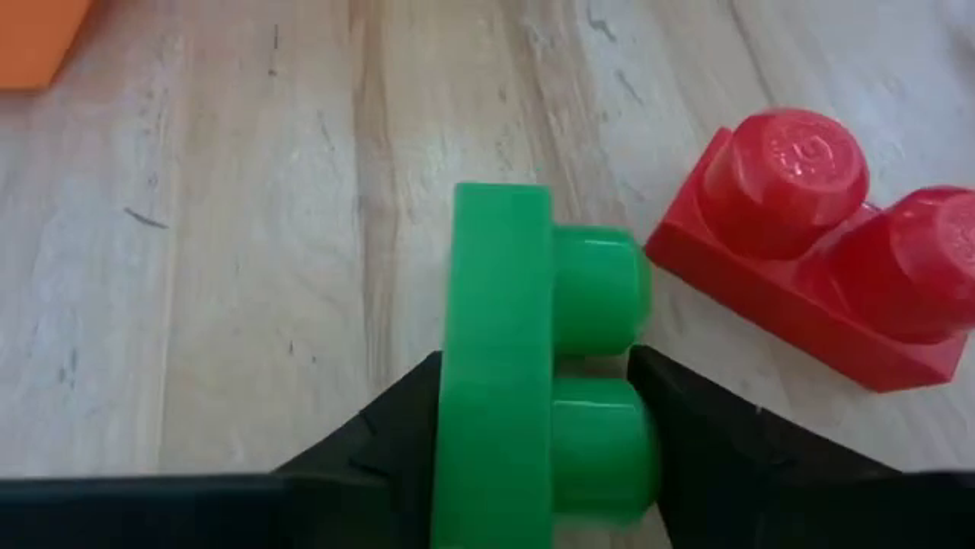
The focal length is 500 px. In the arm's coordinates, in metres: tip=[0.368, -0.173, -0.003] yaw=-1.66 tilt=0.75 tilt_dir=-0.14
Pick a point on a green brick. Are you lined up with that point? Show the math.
Green brick: at (541, 368)
Where the gripper would land if it went straight down: (536, 365)
Offset right in the image ≈ -0.002 m
Offset up in the image ≈ -0.006 m
Image right, in the arm's axes = (cos(yaw), sin(yaw)) = (cos(-1.66), sin(-1.66)) = (-0.089, -0.996)
Image up, in the arm's axes = (-sin(yaw), cos(yaw)) = (0.996, -0.089)
Move = offset right × image right + offset up × image up = -0.002 × (-0.089, -0.996) + (-0.006) × (0.996, -0.089) = (-0.006, 0.003) m
Target = tip + move = (0.368, -0.173) + (-0.006, 0.003) = (0.362, -0.170) m
Distance to move = √((-0.006)² + 0.003²) = 0.007 m
Lined up (within 0.02 m)? 0.007 < 0.02, so yes
